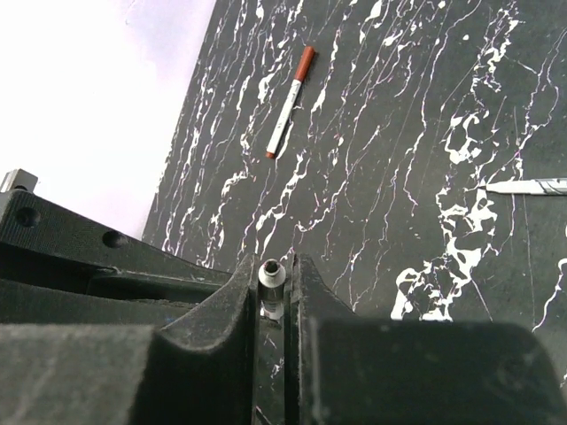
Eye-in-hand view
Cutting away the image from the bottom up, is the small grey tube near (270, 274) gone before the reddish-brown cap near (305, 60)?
Yes
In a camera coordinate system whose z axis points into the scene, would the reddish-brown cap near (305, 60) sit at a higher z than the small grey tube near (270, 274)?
Yes
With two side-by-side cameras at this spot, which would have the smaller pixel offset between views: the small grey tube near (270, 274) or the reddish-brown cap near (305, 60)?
The reddish-brown cap
